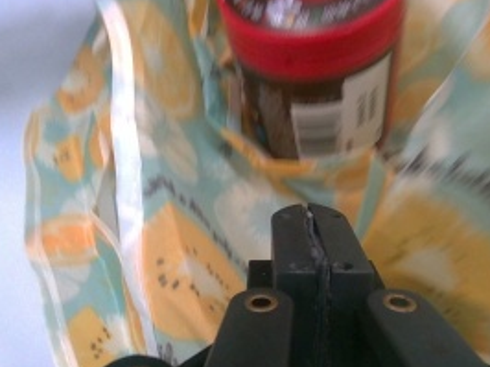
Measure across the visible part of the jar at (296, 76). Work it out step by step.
Actual size ≈ 5.3 cm
Edge pixels: (240, 76), (389, 76)
Size in pixels = 389 - 240 = 149 px
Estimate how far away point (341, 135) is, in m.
0.16
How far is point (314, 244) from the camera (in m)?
0.09
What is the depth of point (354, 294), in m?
0.08
